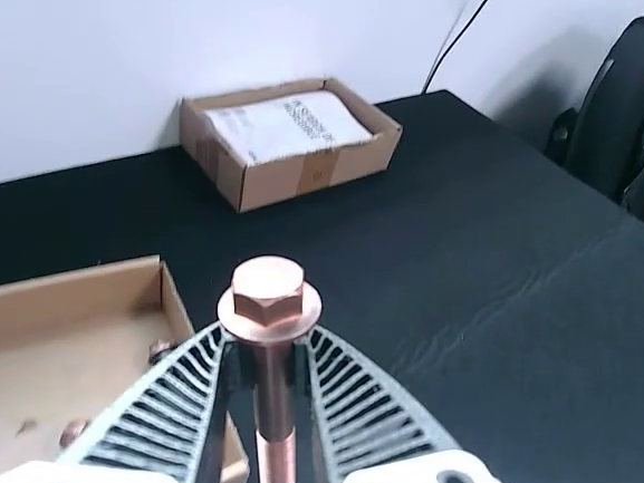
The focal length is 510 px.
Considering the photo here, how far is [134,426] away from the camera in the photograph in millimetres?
89

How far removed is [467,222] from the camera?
52.2 centimetres

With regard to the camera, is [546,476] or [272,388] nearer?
[272,388]

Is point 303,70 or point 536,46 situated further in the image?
point 536,46

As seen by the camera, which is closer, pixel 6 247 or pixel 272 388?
pixel 272 388

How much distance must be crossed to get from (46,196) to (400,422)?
15.15 inches

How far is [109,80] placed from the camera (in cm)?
39.7

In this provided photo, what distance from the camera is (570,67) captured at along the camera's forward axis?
88.3 cm

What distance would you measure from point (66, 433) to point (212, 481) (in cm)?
21.5

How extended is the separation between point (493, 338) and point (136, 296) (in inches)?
10.94

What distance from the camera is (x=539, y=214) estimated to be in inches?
22.34

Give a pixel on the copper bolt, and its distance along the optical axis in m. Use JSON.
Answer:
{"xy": [267, 385], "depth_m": 0.120}

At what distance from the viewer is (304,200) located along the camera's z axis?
47.7 cm

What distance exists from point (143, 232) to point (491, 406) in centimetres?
29.1

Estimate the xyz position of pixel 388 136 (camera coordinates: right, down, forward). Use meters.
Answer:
(0.066, -0.104, 0.503)

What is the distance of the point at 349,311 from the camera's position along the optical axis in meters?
0.40

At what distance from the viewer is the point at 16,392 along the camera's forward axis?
0.903 ft

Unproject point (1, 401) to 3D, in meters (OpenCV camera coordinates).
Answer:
(-0.172, 0.086, 0.270)
